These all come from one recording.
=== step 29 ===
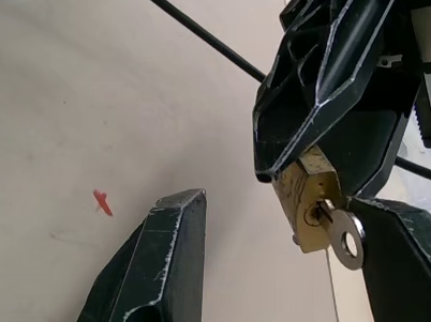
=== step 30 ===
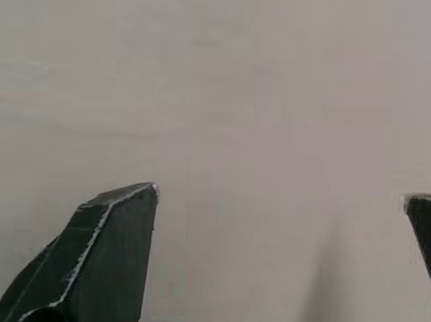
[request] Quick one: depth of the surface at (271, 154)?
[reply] 132mm.
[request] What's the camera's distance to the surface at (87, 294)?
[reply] 64mm.
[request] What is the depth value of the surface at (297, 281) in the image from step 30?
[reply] 121mm.
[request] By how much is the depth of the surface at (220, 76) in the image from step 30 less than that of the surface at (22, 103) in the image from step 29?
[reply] 81mm.
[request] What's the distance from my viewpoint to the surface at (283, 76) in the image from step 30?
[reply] 146mm.
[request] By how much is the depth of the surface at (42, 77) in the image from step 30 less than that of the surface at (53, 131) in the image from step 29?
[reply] 114mm.
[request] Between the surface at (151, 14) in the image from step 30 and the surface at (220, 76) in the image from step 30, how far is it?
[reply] 26mm.
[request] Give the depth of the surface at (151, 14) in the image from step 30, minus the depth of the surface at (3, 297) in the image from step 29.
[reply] -43mm.
